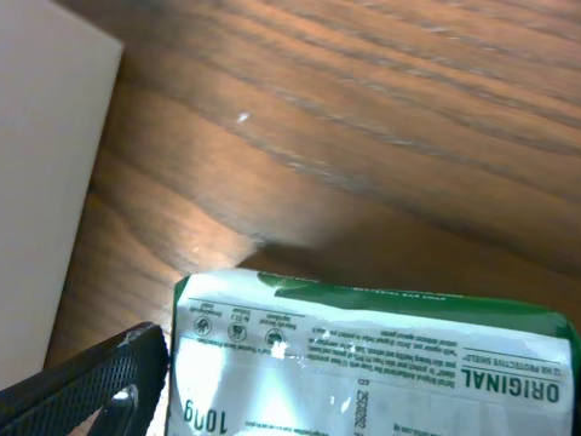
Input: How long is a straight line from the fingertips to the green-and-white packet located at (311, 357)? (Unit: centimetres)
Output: 1.7
